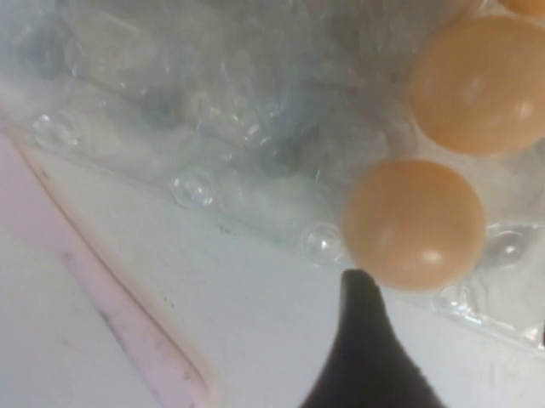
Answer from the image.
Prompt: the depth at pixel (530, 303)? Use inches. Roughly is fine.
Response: Approximately 8 in.

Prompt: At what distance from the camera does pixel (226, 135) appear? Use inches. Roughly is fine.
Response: The camera is 8 in from pixel (226, 135).

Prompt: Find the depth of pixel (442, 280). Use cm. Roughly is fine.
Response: Roughly 15 cm from the viewpoint.

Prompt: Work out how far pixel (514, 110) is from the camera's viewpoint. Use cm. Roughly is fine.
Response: 14 cm, roughly.

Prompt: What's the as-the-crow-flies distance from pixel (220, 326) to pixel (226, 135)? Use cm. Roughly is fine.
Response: It's about 8 cm.

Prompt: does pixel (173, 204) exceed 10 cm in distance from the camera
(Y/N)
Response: Y

